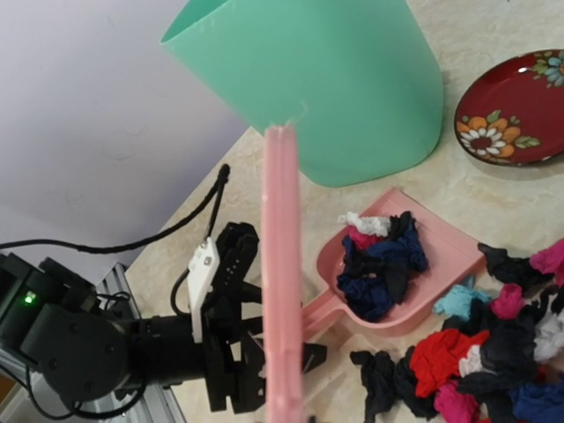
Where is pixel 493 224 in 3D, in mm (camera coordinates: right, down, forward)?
(191, 11, 373)

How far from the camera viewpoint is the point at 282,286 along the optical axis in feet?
0.363

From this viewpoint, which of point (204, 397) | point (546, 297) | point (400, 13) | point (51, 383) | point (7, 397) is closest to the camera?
point (51, 383)

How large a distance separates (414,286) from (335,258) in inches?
3.83

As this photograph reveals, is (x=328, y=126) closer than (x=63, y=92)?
Yes

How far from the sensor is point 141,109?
2.493 feet

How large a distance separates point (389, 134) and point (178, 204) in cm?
51.7

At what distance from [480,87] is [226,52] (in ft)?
0.911

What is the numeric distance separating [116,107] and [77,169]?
0.128 metres

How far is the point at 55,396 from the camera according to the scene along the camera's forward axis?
676mm

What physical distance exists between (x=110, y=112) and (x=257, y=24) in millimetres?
468

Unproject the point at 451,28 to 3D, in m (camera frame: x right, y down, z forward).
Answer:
(0.247, -0.260, 0.587)

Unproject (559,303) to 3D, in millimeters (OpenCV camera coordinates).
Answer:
(192, 63, 273)

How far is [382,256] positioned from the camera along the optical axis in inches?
15.33

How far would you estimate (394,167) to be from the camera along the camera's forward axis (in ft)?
1.576

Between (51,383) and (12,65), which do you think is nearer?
(51,383)

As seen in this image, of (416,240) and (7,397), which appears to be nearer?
(416,240)

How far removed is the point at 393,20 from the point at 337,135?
12.6 centimetres

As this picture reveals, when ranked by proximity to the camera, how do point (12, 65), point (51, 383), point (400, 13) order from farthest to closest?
1. point (12, 65)
2. point (400, 13)
3. point (51, 383)

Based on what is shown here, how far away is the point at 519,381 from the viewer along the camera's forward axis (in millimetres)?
250

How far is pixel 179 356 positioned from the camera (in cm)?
34.0

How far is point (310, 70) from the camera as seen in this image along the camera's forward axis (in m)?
0.388

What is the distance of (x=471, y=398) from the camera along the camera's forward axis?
28.6 centimetres
